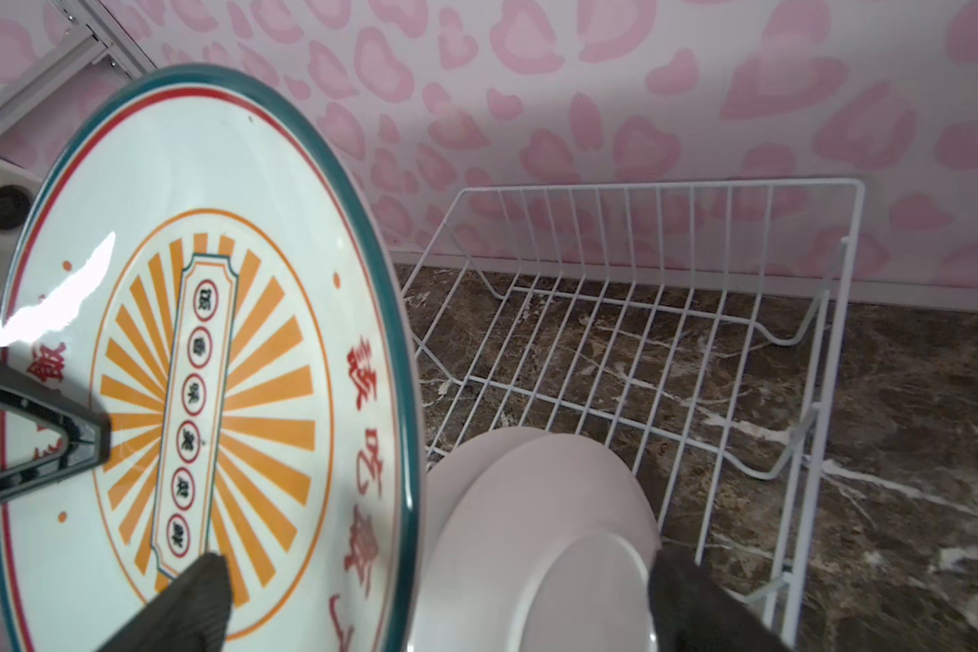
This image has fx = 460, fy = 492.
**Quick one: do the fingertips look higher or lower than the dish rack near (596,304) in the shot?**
lower

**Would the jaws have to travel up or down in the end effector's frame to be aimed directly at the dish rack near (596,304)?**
down

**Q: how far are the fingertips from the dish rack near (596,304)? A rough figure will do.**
412 mm

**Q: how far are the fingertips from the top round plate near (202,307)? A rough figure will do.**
107 mm

